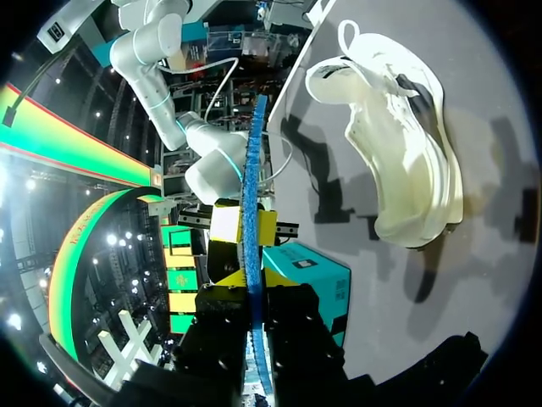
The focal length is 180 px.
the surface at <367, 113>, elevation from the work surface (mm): 87
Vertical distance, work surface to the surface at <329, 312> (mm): 54
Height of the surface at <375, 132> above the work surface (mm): 78
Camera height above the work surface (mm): 238
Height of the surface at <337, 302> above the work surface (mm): 32
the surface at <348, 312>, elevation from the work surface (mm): 0
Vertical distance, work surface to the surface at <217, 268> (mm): 263
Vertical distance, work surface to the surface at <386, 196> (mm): 86
